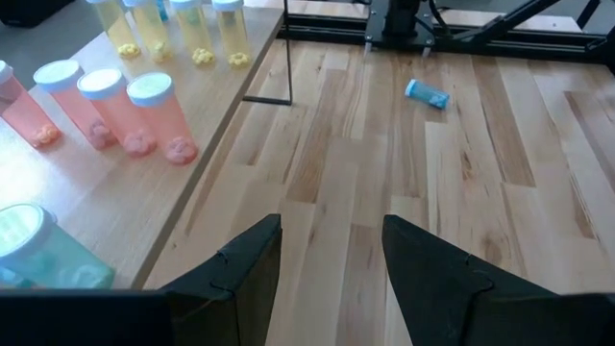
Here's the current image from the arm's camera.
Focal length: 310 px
### What's the horizontal offset of the translucent blue bottle at <43, 255> from the tool tip in this view? Reply in plain English.
Best guess: 12.2 cm left.

### left/right + up/down from the gripper's centerline to the yellow bottle at <232, 17>
Reply in plain English.
7.9 cm left and 9.3 cm up, then it's aligned.

### Looking at this photo, what's the depth of the translucent blue bottle at <43, 255>? Reply in plain English.
Approximately 12.9 cm.

### Which horizontal and vertical shift centers the end effector on the white cap at <150, 89>? Reply in plain English.
Adjust 10.5 cm left and 4.0 cm up.

### Depth estimate for the yellow bottle at <232, 17>, please. Reply in plain English.
Somewhere near 27.2 cm.

